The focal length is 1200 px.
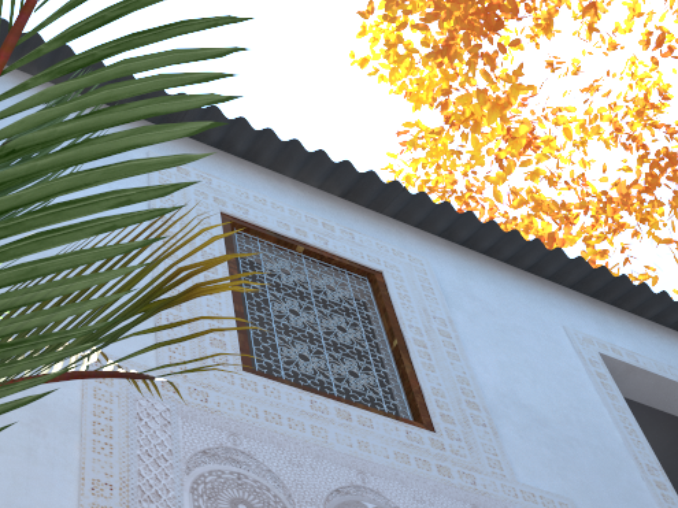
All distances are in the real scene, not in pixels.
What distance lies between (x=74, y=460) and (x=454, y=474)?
1.20 metres

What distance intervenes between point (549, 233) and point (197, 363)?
20.8 ft

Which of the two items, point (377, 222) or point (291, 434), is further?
point (377, 222)

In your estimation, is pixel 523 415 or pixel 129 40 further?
pixel 523 415

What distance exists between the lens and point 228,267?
390 centimetres

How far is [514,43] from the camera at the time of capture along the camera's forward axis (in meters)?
9.43

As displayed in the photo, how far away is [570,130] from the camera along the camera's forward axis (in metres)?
9.28

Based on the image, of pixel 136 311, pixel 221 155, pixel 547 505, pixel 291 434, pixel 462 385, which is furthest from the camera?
pixel 221 155

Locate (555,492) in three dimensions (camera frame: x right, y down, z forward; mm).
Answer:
(671, 733, 3648)

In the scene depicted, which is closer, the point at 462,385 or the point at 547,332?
the point at 462,385

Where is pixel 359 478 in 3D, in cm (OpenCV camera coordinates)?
(6, 60, 319)

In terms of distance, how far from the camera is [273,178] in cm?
471

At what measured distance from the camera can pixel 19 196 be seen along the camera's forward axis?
3.06ft

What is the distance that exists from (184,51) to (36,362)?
0.91 feet

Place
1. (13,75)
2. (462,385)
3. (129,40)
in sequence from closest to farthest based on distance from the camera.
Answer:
(129,40) < (462,385) < (13,75)

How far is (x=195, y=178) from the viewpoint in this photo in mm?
4350

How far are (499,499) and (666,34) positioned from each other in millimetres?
9738

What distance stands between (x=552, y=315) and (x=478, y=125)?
16.3ft

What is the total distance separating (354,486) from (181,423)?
49 cm

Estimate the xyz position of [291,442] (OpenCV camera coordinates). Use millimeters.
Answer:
(-129, 504, 3187)

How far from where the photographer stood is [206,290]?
128 centimetres

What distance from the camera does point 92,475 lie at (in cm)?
269

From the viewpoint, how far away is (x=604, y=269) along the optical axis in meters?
5.20
